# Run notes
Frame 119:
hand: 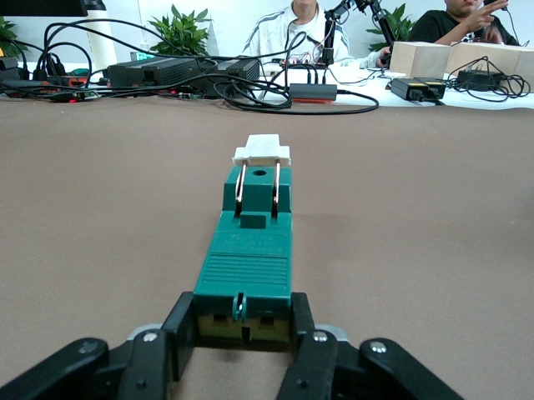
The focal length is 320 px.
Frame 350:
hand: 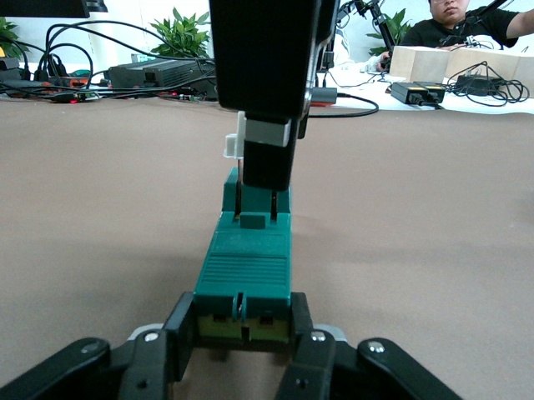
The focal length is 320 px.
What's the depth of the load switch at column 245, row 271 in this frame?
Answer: around 153 mm
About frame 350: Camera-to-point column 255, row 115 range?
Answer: around 137 mm
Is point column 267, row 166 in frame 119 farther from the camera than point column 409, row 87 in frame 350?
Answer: no
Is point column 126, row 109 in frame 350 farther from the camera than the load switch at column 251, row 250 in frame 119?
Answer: yes
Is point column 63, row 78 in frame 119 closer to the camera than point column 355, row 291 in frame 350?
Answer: no
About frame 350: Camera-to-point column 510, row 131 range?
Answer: around 484 mm
